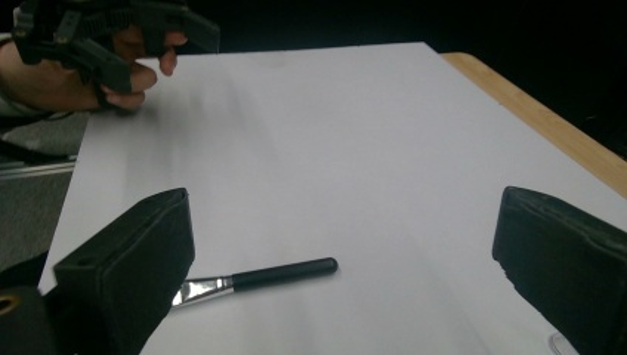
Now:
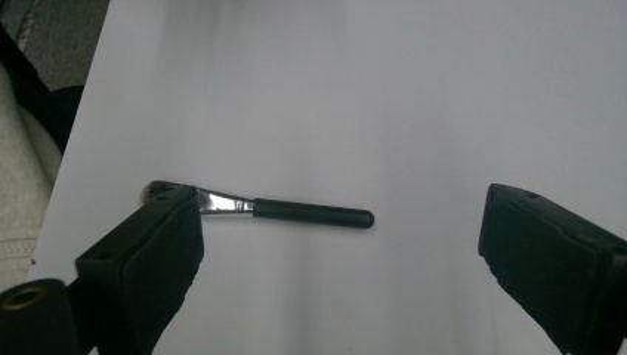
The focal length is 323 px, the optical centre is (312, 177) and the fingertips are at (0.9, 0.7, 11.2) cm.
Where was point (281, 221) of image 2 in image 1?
[260, 289]
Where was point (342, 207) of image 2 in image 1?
[308, 260]
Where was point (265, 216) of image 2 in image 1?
[244, 288]
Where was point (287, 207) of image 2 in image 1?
[261, 273]
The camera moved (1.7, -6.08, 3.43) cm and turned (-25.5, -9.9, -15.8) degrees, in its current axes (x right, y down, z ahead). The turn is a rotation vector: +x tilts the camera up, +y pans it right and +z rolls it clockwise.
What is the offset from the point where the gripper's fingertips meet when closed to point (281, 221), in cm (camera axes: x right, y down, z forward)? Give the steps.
Match in image 1: (260, 289)
Lens distortion: small
Corrected for the turn = (260, 289) rotated by (25.5, 9.9, 15.8) degrees = (310, 132)
Parallax in y = 132 − 221 = -89 px
Pixels from centre = 132 − 177 = -45 px
Depth = (focal length × move down − pixels from centre × move ahead) ÷ parallax = (323 × (-6.08) − (-45) × 3.43) ÷ (-89) = (-1963.84 − (-154.35)) ÷ (-89) = -1809.49 ÷ (-89) = 20.3 cm
Right of the camera = (x − centre x) × depth ÷ focal length = (281 − 312) × 20.3 ÷ 323 = -1.9 cm
Down from the camera = (y − centre y) × depth ÷ focal length = (221 − 177) × 20.3 ÷ 323 = 2.8 cm
Offset = (right, down, depth) − fingertips = (-1.9, 2.8, 20.3) − (0.9, 0.7, 11.2) = (-2.8, 2.1, 9.1) cm
Would the fingertips close on that exact spot? no
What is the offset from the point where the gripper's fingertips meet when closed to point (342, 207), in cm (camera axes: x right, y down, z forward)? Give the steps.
Match in image 1: (308, 260)
Lens distortion: small
Corrected for the turn = (308, 260) rotated by (25.5, 9.9, 15.8) degrees = (362, 119)
Parallax in y = 119 − 207 = -88 px
Pixels from centre = 119 − 177 = -58 px
Depth = (focal length × move down − pixels from centre × move ahead) ÷ parallax = (323 × (-6.08) − (-58) × 3.43) ÷ (-88) = (-1963.84 − (-198.94)) ÷ (-88) = -1764.9 ÷ (-88) = 20.1 cm
Right of the camera = (x − centre x) × depth ÷ focal length = (342 − 312) × 20.1 ÷ 323 = 1.9 cm
Down from the camera = (y − centre y) × depth ÷ focal length = (207 − 177) × 20.1 ÷ 323 = 1.9 cm
Offset = (right, down, depth) − fingertips = (1.9, 1.9, 20.1) − (0.9, 0.7, 11.2) = (1.0, 1.2, 8.9) cm
Would the fingertips close on that exact spot? no
